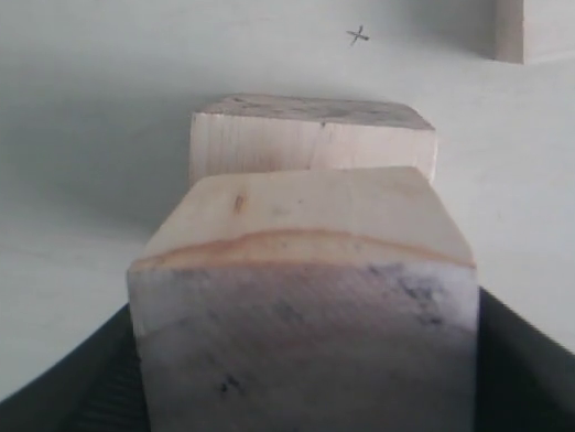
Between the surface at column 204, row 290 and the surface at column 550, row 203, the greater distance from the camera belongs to the surface at column 550, row 203.
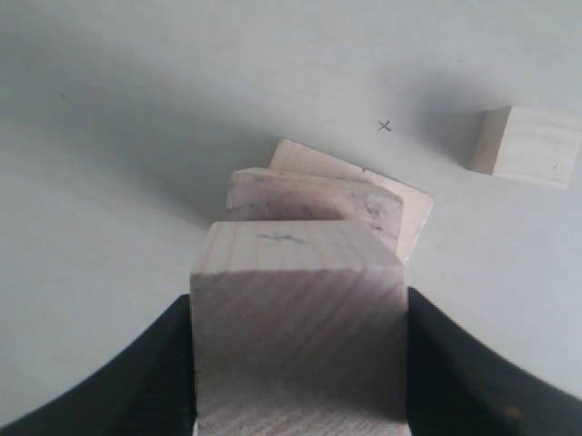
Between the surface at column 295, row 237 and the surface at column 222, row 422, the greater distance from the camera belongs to the surface at column 295, row 237.
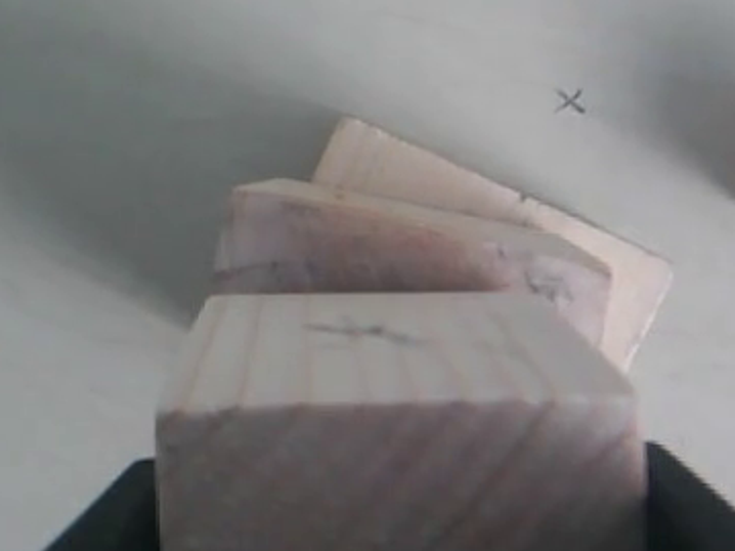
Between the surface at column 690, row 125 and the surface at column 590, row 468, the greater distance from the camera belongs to the surface at column 690, row 125.
